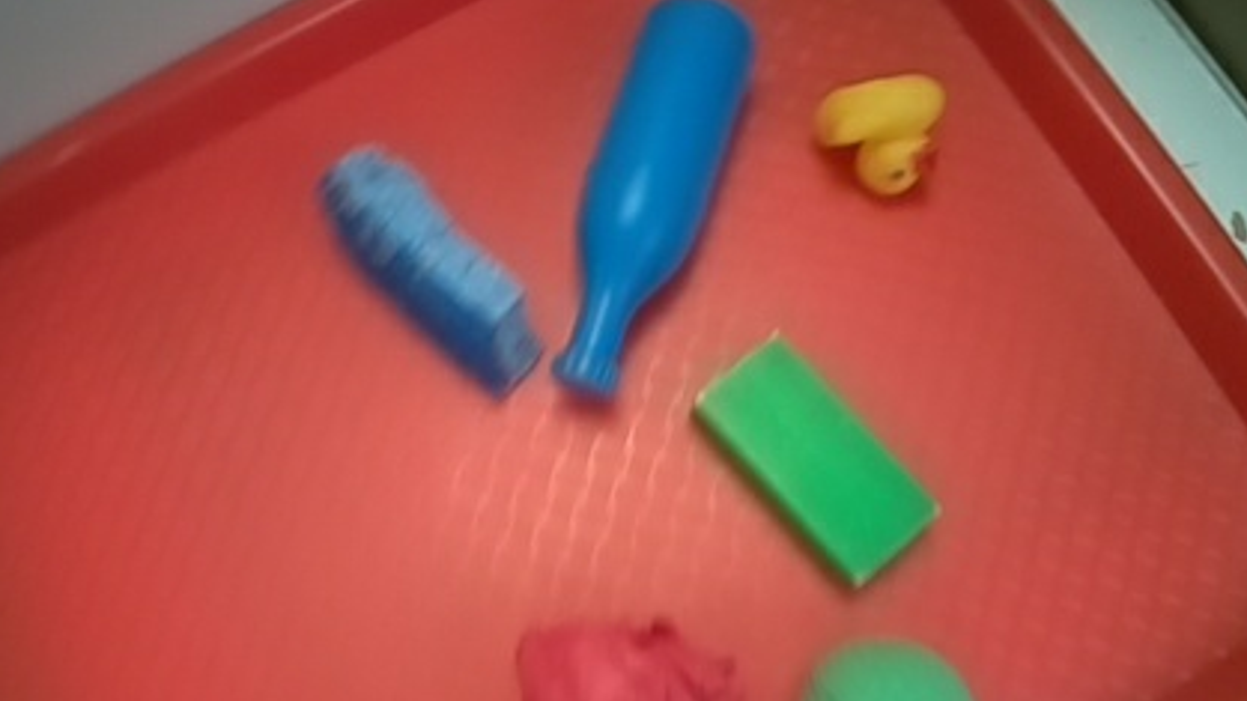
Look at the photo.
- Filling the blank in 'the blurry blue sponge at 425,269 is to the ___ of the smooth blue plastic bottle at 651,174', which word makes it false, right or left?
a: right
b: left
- a
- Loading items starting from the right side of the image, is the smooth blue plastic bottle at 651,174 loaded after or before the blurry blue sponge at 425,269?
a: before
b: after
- a
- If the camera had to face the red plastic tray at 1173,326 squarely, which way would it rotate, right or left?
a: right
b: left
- a
